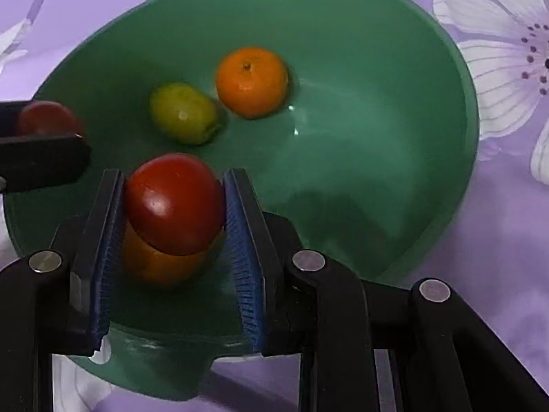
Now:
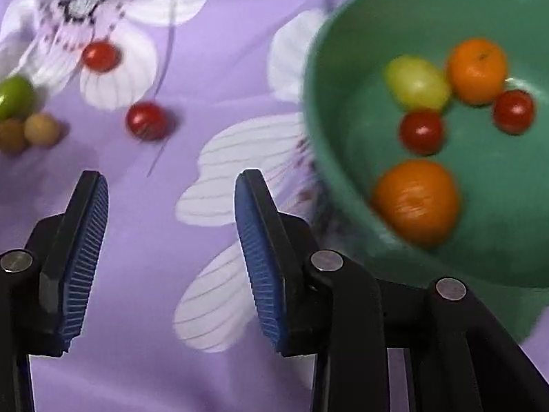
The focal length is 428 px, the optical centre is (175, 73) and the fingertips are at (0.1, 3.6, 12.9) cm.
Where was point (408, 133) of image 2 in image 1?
[162, 168]
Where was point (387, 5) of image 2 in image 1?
[138, 36]
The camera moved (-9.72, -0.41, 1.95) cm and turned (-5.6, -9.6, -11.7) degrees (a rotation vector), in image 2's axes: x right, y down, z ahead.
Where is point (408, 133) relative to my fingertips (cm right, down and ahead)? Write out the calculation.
Same point in image 1: (162, 168)
Lens distortion: too large to triangulate
Depth ≈ 19.7 cm
Right of the camera ≈ 12.1 cm
Down from the camera ≈ 3.1 cm
Offset = (right, down, depth) - fingertips = (12.1, 3.1, 19.7) - (0.1, 3.6, 12.9) = (12.0, -0.5, 6.8) cm
If I closed now, would that point be between the fingertips? no
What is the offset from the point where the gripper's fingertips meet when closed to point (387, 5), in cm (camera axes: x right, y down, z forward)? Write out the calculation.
Same point in image 1: (138, 36)
Lens distortion: too large to triangulate
Depth ≈ 21.3 cm
Right of the camera ≈ 11.7 cm
Down from the camera ≈ -3.8 cm
Offset = (right, down, depth) - fingertips = (11.7, -3.8, 21.3) - (0.1, 3.6, 12.9) = (11.6, -7.4, 8.4) cm
If I closed now, would that point be between the fingertips? no
